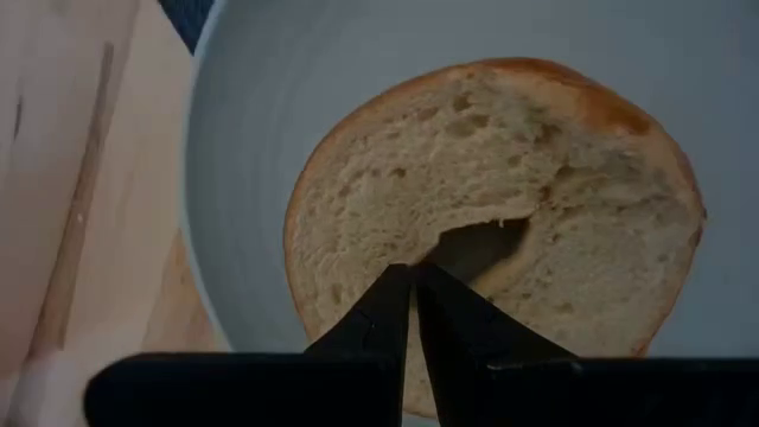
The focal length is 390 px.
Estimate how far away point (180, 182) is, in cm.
10.8
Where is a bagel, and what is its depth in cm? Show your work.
Pixel: (534, 178)
Edge pixels: (292, 193), (706, 215)
Apparent size = sqrt((706 - 292)**2 + (215 - 193)**2) = 415 px
Real size ~ 9.7 cm
Distance = focal length * real size / apparent size = 390 * 9.7 / 415 = 9.1 cm
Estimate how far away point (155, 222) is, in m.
0.15
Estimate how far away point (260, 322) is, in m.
0.12
